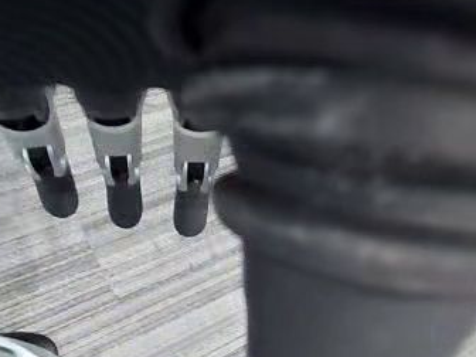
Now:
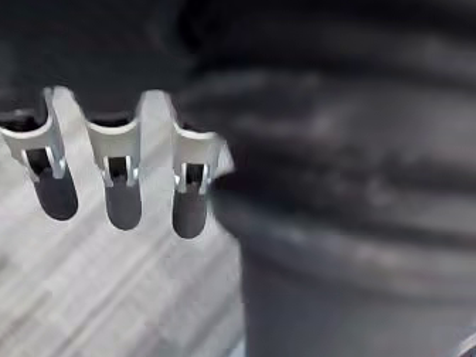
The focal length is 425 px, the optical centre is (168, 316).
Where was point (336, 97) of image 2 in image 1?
on the gripper
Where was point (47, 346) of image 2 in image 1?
out of view
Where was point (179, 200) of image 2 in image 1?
on the gripper
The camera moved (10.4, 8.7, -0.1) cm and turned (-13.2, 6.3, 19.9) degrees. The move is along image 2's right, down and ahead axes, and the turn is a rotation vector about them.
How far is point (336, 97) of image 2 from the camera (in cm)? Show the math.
Same point in image 1: it moves with the camera, so can't triangulate
Depth ≈ 4.6 cm
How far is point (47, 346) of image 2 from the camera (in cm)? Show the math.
Same point in image 1: out of view, so can't triangulate
Depth ≈ 59.4 cm
